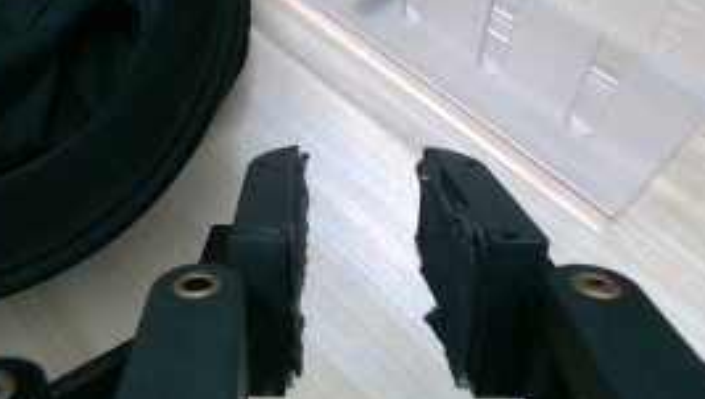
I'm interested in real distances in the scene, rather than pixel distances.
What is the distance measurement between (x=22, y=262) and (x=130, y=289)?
0.042 metres

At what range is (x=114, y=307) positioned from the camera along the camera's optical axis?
0.614 ft

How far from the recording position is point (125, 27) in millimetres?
222

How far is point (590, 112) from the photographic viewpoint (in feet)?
0.637

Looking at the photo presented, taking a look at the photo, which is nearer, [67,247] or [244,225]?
[244,225]

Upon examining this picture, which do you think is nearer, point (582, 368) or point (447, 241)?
point (582, 368)

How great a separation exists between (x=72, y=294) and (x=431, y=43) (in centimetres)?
16.2

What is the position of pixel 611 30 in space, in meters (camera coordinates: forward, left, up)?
(0.239, -0.106, 0.070)

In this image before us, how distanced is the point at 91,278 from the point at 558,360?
165 millimetres

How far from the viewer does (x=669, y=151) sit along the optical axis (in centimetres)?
18.2

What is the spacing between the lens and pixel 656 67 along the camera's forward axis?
16.8 centimetres

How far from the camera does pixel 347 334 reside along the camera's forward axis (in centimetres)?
19.0

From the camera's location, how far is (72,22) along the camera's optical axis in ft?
0.661

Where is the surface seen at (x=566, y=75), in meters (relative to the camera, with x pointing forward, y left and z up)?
(0.192, -0.070, 0.041)

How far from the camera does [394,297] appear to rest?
19.8cm

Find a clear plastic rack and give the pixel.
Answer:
(492, 11)

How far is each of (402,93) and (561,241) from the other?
8.7 centimetres

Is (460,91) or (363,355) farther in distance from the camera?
(460,91)
